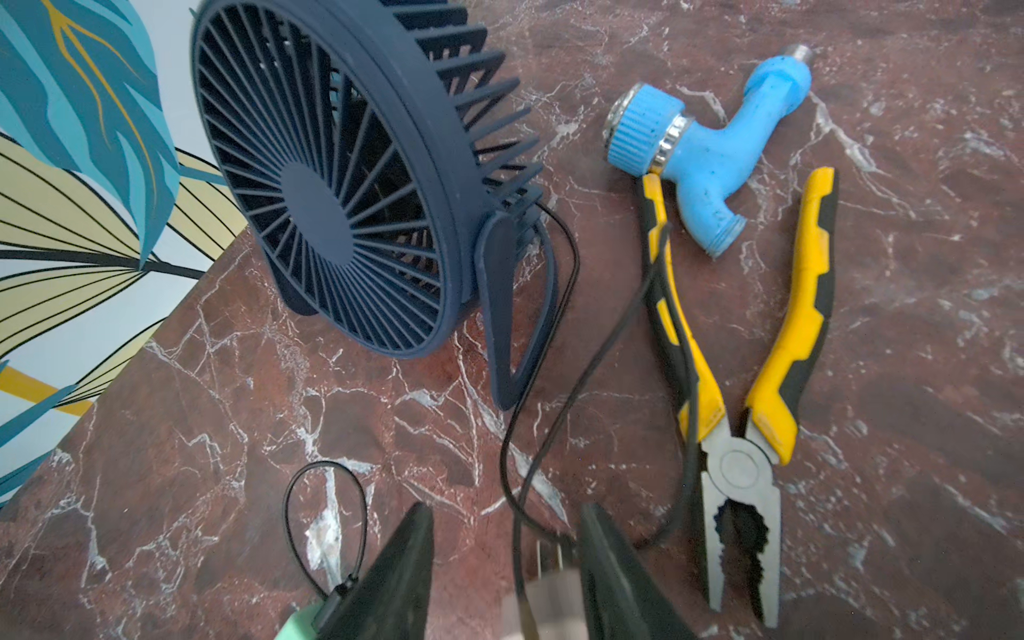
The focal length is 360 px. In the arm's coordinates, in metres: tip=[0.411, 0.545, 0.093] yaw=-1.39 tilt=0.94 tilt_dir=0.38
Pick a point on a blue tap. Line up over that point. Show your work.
Blue tap: at (703, 145)
Going straight down, the gripper lands at: (548, 514)
Offset right in the image: about 0.087 m
Offset up in the image: about 0.146 m
Image right, in the arm's axes = (cos(yaw), sin(yaw)) = (cos(-1.39), sin(-1.39)) = (0.180, -0.984)
Image up, in the arm's axes = (-sin(yaw), cos(yaw)) = (0.984, 0.180)
Move = offset right * image right + offset up * image up = 0.087 * (0.180, -0.984) + 0.146 * (0.984, 0.180) = (0.159, -0.059) m
New position = tip + move = (0.411, 0.545) + (0.159, -0.059) = (0.570, 0.486) m
Length of the move = sqrt(0.159^2 + (-0.059)^2) = 0.170 m
Lined up before the move (within 0.02 m)? 0.170 >= 0.02, so no
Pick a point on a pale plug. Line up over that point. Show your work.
Pale plug: at (546, 599)
Going straight down, the gripper lands at: (548, 514)
Offset right in the image: about -0.002 m
Offset up in the image: about -0.029 m
Image right, in the arm's axes = (cos(yaw), sin(yaw)) = (cos(-1.39), sin(-1.39)) = (0.180, -0.984)
Image up, in the arm's axes = (-sin(yaw), cos(yaw)) = (0.984, 0.180)
Move = offset right * image right + offset up * image up = -0.002 * (0.180, -0.984) + (-0.029) * (0.984, 0.180) = (-0.029, -0.003) m
New position = tip + move = (0.411, 0.545) + (-0.029, -0.003) = (0.382, 0.542) m
Length of the move = sqrt((-0.029)^2 + (-0.003)^2) = 0.029 m
Lined up before the move (within 0.02 m)? 0.029 >= 0.02, so no
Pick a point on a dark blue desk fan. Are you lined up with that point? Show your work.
Dark blue desk fan: at (333, 210)
Going straight down, the gripper lands at: (548, 514)
Offset right in the image: about -0.057 m
Offset up in the image: about 0.091 m
Image right, in the arm's axes = (cos(yaw), sin(yaw)) = (cos(-1.39), sin(-1.39)) = (0.180, -0.984)
Image up, in the arm's axes = (-sin(yaw), cos(yaw)) = (0.984, 0.180)
Move = offset right * image right + offset up * image up = -0.057 * (0.180, -0.984) + 0.091 * (0.984, 0.180) = (0.079, 0.072) m
New position = tip + move = (0.411, 0.545) + (0.079, 0.072) = (0.490, 0.617) m
Length of the move = sqrt(0.079^2 + 0.072^2) = 0.107 m
Lined up (within 0.02 m)? 0.107 >= 0.02, so no
